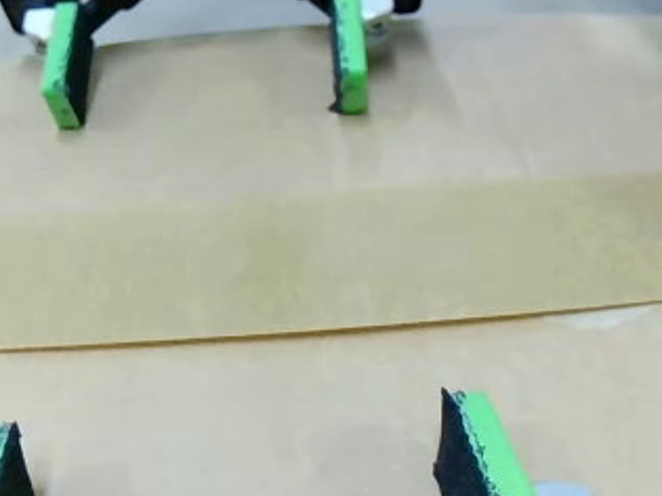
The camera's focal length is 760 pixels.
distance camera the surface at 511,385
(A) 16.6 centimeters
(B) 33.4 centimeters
A

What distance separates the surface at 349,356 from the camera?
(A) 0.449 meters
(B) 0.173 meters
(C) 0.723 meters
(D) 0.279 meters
B

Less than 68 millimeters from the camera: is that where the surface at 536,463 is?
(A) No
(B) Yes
A

